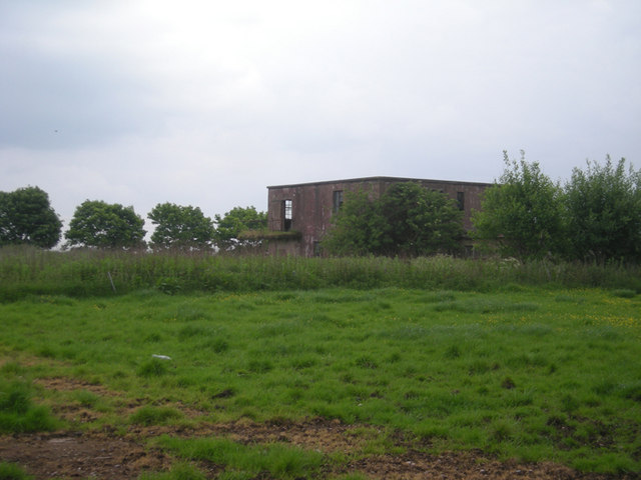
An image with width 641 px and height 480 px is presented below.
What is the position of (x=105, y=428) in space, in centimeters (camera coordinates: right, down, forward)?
(-254, 223, 586)

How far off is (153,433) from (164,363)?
2676mm

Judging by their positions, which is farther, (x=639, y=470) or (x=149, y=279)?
(x=149, y=279)

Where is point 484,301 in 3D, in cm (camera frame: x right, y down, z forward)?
(474, 178, 1438)

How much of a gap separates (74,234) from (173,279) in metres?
44.2

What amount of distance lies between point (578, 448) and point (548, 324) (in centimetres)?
607

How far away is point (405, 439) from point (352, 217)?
28.1m

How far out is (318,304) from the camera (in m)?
14.4

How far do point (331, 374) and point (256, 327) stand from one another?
3.57 metres

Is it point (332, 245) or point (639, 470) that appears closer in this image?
point (639, 470)

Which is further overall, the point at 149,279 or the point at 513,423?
the point at 149,279

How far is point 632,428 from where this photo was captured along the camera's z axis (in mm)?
5793

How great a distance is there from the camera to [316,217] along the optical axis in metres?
41.3

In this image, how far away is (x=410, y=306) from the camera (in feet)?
46.3

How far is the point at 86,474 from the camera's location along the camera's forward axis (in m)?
4.68

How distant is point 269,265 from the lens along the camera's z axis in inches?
760

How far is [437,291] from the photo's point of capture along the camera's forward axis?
17.5m

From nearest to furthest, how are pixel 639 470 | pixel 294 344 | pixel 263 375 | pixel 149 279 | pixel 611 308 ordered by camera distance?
pixel 639 470 < pixel 263 375 < pixel 294 344 < pixel 611 308 < pixel 149 279

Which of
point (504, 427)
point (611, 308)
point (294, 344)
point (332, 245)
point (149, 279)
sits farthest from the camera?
point (332, 245)

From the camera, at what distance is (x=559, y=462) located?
200 inches

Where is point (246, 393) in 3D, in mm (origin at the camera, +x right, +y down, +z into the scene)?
(-1035, 2163, 6984)

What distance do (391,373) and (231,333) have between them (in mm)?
4004

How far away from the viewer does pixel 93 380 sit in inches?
303
